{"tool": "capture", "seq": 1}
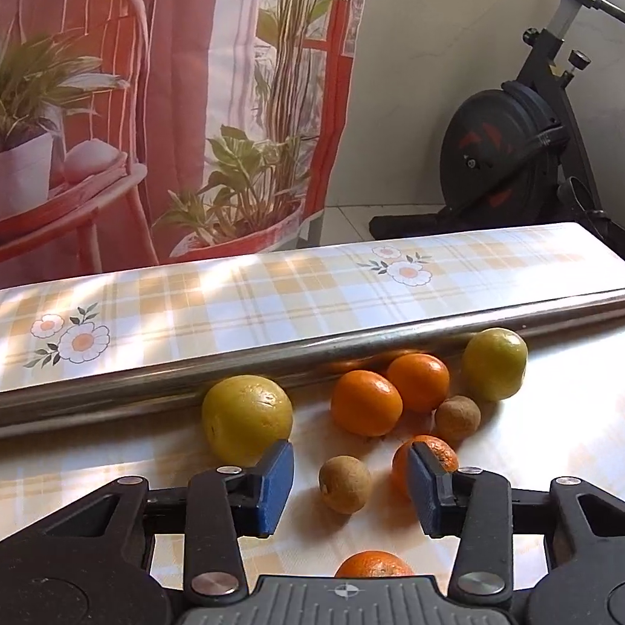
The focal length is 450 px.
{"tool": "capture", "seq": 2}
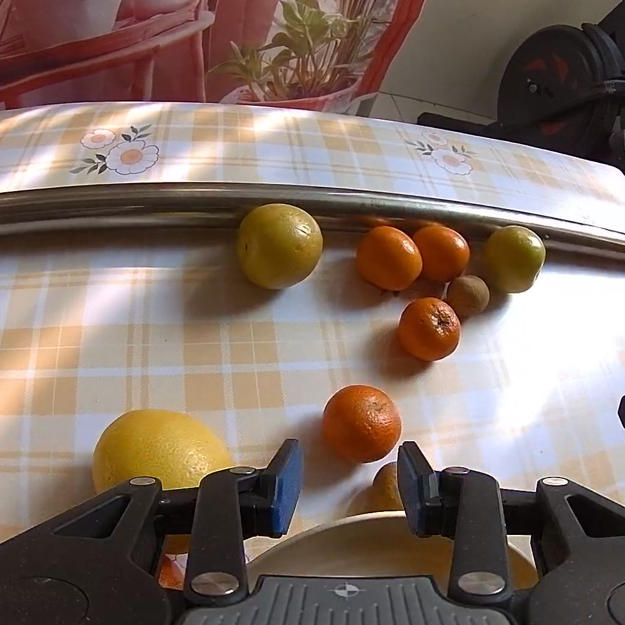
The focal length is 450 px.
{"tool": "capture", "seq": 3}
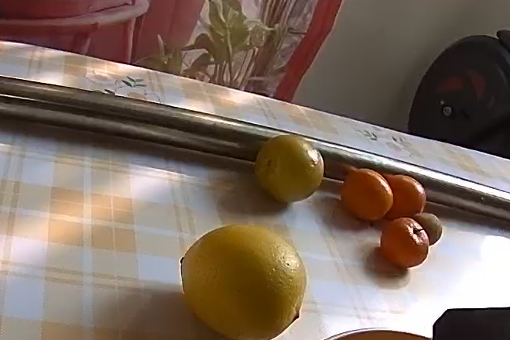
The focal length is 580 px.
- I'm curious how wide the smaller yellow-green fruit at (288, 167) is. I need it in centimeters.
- approximately 4.8 centimeters
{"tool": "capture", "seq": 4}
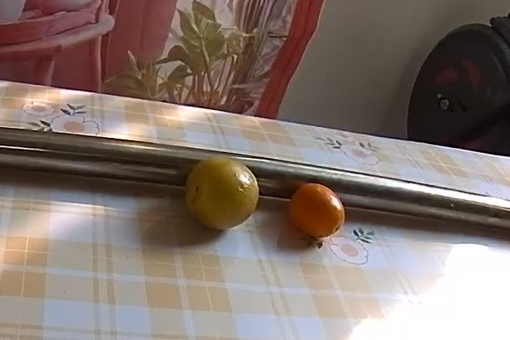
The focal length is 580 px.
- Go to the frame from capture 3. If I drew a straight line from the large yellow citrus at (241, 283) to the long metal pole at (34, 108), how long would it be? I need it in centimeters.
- approximately 20.0 centimeters
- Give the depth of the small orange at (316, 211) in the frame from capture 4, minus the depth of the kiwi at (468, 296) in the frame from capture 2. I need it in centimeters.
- 11.8 centimeters
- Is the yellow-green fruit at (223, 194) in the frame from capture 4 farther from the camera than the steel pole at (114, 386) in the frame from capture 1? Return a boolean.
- true
